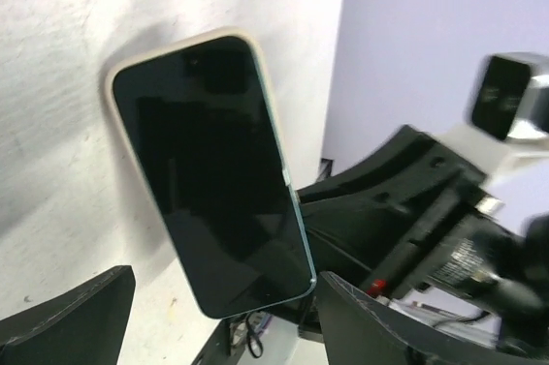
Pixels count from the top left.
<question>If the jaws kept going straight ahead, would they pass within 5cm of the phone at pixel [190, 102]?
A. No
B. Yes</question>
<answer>B. Yes</answer>
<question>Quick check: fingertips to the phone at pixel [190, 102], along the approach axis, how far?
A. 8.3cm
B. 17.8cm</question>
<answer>A. 8.3cm</answer>
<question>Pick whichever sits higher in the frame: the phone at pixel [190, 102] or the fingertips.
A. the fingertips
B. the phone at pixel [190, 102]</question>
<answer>B. the phone at pixel [190, 102]</answer>
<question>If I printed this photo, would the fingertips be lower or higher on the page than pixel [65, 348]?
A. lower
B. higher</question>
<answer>B. higher</answer>
